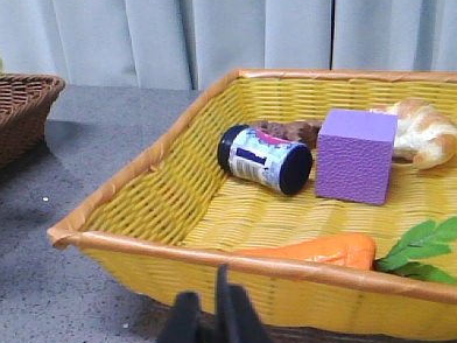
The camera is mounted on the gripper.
**Question:** Taking the purple block at pixel (357, 138) as the fixed target, in which direction, right or left, must the yellow basket at pixel (167, 219) travel within the frame?
**Answer:** right

**Question:** In the wrist camera image, does the yellow basket at pixel (167, 219) need to be moved right or left to be at the carrot?
**Answer:** right

**Question:** The carrot is the destination. Which way should the croissant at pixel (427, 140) be pushed: left or right?
**Answer:** left

**Question:** When the croissant is moved over to the carrot, does it end up farther from the camera or closer to it?
**Answer:** closer

**Question:** For moving the yellow basket at pixel (167, 219) to the croissant, state the direction in the image: up or down.
**Answer:** up

**Question:** Suppose the fingers open to 30 millimeters. Is the purple block at pixel (357, 138) narrow enough to slip between them?
**Answer:** no

**Question:** Direction in the image for moving the carrot to the purple block at pixel (357, 138)? Answer up or down.
**Answer:** up

